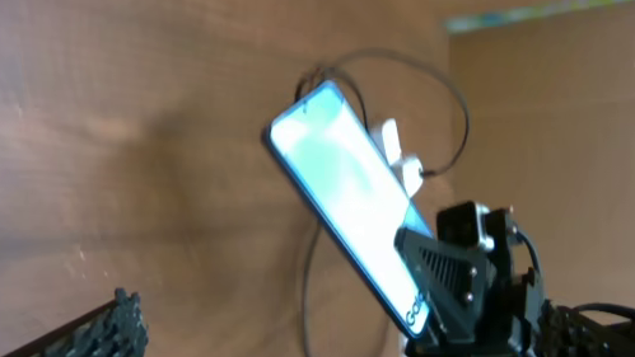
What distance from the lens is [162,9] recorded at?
30.9 centimetres

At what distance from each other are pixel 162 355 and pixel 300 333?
17.4 centimetres

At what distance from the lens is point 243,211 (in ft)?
1.226

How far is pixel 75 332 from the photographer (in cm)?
7.6

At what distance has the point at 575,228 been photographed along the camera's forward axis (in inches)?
34.39

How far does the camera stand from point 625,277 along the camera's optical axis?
82.4 centimetres

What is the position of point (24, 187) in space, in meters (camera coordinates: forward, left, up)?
(0.232, 0.157, -0.005)

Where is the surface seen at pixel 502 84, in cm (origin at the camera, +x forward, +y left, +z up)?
(96.6, -44.6, 22.8)

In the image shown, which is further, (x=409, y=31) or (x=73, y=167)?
(x=409, y=31)

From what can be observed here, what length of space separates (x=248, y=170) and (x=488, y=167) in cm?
76.0

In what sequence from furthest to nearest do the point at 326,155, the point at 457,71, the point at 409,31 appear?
the point at 457,71 > the point at 409,31 > the point at 326,155

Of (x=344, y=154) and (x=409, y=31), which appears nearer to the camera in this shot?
(x=344, y=154)

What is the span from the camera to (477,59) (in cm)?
99.8

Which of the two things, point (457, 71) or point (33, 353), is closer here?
point (33, 353)

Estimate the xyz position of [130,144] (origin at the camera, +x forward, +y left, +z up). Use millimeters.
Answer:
(285, 125, 23)

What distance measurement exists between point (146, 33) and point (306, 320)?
317 mm

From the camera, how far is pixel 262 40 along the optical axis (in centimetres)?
40.3

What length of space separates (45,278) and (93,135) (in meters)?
0.087

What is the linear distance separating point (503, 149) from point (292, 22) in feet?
2.307

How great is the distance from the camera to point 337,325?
1.666 feet

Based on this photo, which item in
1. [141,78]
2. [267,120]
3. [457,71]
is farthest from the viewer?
[457,71]

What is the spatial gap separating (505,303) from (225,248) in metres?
0.221

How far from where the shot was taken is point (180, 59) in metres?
0.321
